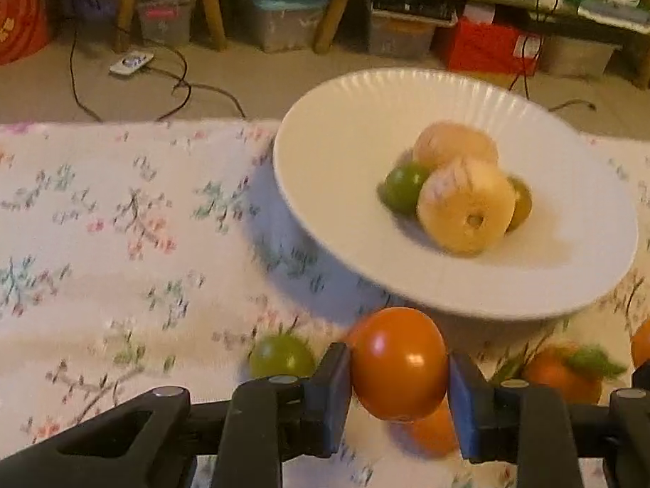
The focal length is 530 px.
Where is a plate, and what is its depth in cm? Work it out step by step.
Pixel: (341, 139)
Edge pixels: (285, 118), (626, 272)
Size in pixels = √((626 − 285)² + (272 − 118)²) = 374 px
Physical size ≈ 20.5 cm
Distance = focal length × physical size / size in pixels = 530 × 20.5 / 374 = 29.1 cm
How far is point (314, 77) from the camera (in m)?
1.039
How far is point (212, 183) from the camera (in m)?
0.302
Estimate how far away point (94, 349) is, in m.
0.207
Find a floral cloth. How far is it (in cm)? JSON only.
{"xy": [84, 267], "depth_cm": 23.4}
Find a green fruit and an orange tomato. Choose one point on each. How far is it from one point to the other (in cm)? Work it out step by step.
Green fruit: pixel (400, 191), depth ≈ 29.5 cm
Orange tomato: pixel (400, 361), depth ≈ 14.3 cm
Offset across the image ≈ 5.9 cm
Depth offset = 29.5 − 14.3 = 15.2 cm
Distance = √(offset across the image² + depth offset²) = √(5.9² + 15.2²) = 16.3 cm
